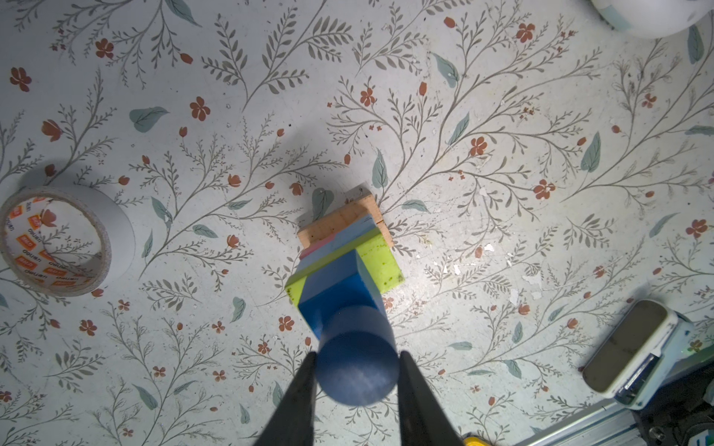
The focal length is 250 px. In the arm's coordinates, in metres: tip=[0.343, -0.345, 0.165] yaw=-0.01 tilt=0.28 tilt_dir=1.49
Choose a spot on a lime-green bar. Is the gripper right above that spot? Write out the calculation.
Lime-green bar: at (380, 262)
Spot straight below the gripper: (355, 368)
Error right in the image ≈ 0.016 m
Error up in the image ≈ 0.022 m
Image right, in the arm's axes = (cos(yaw), sin(yaw)) = (cos(-0.01), sin(-0.01)) = (1.000, -0.010)
Image up, in the arm's axes = (-sin(yaw), cos(yaw)) = (0.010, 1.000)
Move = error right × image right + error up × image up = 0.016 × (1.000, -0.010) + 0.022 × (0.010, 1.000) = (0.016, 0.022) m
Target = tip + move = (0.343, -0.345) + (0.016, 0.022) = (0.359, -0.323) m
Length of the move = √(0.016² + 0.022²) = 0.027 m
Lined up (within 0.02 m)? 0.027 ≥ 0.02, so no
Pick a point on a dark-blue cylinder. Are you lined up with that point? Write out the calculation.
Dark-blue cylinder: at (357, 374)
Spot straight below the gripper: (355, 368)
Error right in the image ≈ 0.001 m
Error up in the image ≈ 0.003 m
Image right, in the arm's axes = (cos(yaw), sin(yaw)) = (cos(-0.01), sin(-0.01)) = (1.000, -0.010)
Image up, in the arm's axes = (-sin(yaw), cos(yaw)) = (0.010, 1.000)
Move = error right × image right + error up × image up = 0.001 × (1.000, -0.010) + 0.003 × (0.010, 1.000) = (0.001, 0.003) m
Target = tip + move = (0.343, -0.345) + (0.001, 0.003) = (0.344, -0.342) m
Length of the move = √(0.001² + 0.003²) = 0.003 m
Lined up (within 0.02 m)? 0.003 < 0.02, so yes
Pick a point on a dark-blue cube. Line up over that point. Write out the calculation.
Dark-blue cube: at (332, 297)
Spot straight below the gripper: (355, 368)
Error right in the image ≈ -0.009 m
Error up in the image ≈ 0.019 m
Image right, in the arm's axes = (cos(yaw), sin(yaw)) = (cos(-0.01), sin(-0.01)) = (1.000, -0.010)
Image up, in the arm's axes = (-sin(yaw), cos(yaw)) = (0.010, 1.000)
Move = error right × image right + error up × image up = -0.009 × (1.000, -0.010) + 0.019 × (0.010, 1.000) = (-0.009, 0.019) m
Target = tip + move = (0.343, -0.345) + (-0.009, 0.019) = (0.334, -0.326) m
Length of the move = √((-0.009)² + 0.019²) = 0.021 m
Lined up before moving (within 0.02 m)? 0.021 ≥ 0.02, so no
